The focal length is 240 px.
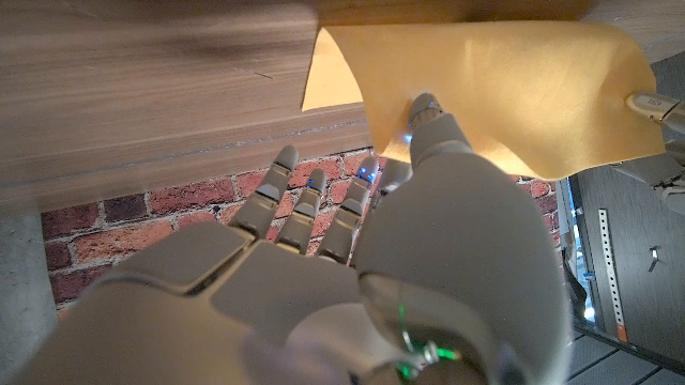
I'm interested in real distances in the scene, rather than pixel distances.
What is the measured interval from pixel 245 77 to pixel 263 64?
0.95 inches

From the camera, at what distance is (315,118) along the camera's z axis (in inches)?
14.05

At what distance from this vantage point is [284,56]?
0.195m

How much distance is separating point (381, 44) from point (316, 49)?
0.226 feet

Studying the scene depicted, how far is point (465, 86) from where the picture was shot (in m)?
0.156

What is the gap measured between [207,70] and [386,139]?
157mm

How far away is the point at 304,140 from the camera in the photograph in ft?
1.519

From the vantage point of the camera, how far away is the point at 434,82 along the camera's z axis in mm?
150

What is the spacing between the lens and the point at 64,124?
216 millimetres

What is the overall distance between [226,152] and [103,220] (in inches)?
16.32

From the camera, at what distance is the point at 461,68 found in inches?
6.08

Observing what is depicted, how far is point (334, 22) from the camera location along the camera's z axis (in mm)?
171

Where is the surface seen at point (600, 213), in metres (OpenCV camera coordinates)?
(1.766, 0.080, 1.650)

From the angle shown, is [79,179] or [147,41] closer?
[147,41]

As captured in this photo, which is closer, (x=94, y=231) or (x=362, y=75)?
(x=362, y=75)

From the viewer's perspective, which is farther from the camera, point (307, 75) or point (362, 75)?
point (307, 75)

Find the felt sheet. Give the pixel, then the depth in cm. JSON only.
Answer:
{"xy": [503, 87], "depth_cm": 16.6}

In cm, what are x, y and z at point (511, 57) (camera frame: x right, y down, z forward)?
(11.2, -9.1, 16.2)
